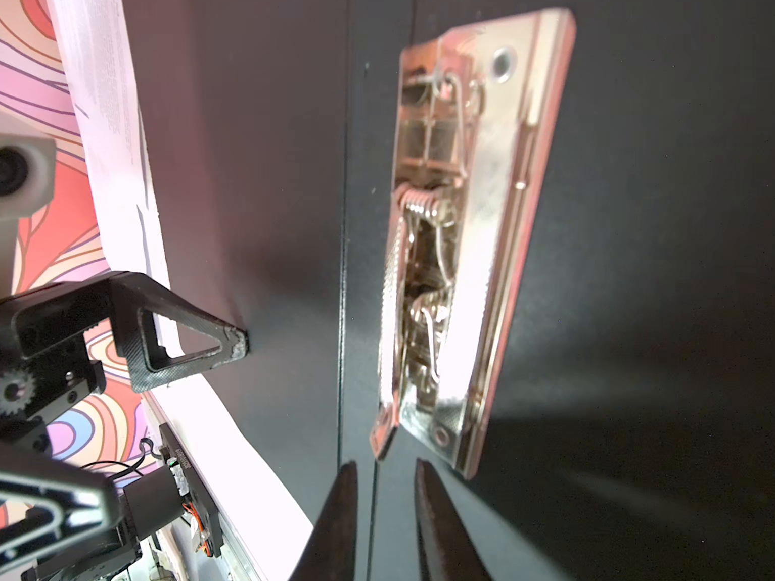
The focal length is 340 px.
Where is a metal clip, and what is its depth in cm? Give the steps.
Position in the image: (461, 222)
Opposite edges: (403, 427), (494, 20)
Apparent size = √((494 - 403)² + (427 - 20)²) = 417 px
Actual size ≈ 9.9 cm
Depth = focal length × actual size / apparent size = 340 × 9.9 / 417 = 8.1 cm
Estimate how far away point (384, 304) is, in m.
0.094
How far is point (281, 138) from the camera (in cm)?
11.9
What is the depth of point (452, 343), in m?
0.086
